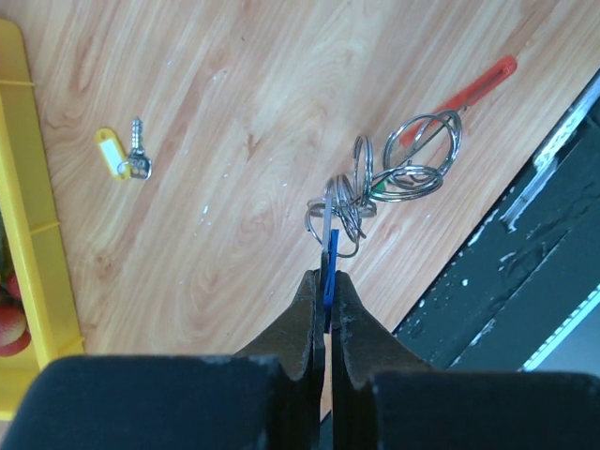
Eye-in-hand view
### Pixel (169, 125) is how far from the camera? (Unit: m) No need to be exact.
0.37 m

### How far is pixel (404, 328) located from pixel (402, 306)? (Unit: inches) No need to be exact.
1 in

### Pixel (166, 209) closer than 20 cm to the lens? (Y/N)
N

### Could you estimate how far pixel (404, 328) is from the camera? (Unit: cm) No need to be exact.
38 cm

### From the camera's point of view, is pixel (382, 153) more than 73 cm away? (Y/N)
N

